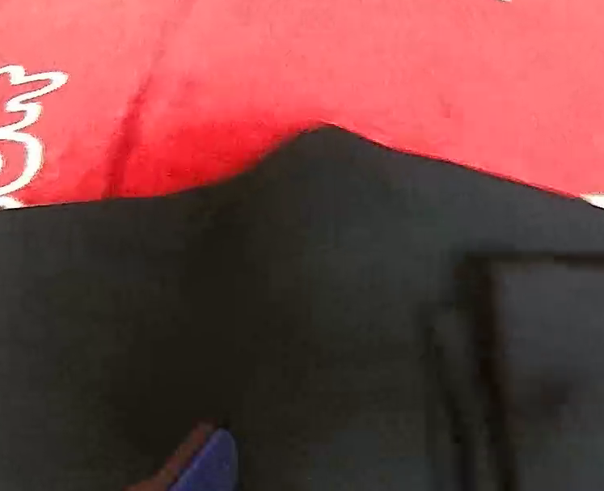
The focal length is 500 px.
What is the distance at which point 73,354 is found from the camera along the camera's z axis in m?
0.167

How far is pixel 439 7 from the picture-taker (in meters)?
0.262

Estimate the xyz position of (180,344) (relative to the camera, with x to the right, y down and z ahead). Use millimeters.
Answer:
(-43, 33, 167)

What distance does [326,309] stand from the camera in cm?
16.5

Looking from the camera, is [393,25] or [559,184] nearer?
[559,184]

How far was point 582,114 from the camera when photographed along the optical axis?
22.0 centimetres

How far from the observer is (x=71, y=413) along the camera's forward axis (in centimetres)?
15.9

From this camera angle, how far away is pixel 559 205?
0.167 meters

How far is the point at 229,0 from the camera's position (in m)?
0.292

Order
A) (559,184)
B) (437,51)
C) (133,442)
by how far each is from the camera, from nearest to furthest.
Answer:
(133,442) → (559,184) → (437,51)

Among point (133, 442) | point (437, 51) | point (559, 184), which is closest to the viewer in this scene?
point (133, 442)

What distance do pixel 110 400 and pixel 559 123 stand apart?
23.1cm

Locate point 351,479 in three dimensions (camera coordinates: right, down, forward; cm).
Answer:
(1.3, 7.4, 14.7)

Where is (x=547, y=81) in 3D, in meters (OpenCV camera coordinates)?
(0.125, -0.090, 0.231)

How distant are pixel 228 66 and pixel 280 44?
1.18 inches

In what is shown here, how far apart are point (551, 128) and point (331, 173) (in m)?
0.119

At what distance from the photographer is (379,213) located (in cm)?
17.0

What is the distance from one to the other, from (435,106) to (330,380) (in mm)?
137

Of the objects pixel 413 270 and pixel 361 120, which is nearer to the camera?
pixel 413 270

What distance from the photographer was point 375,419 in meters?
0.152

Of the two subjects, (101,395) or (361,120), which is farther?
(361,120)

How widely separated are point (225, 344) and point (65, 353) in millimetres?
62

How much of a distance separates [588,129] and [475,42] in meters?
0.079
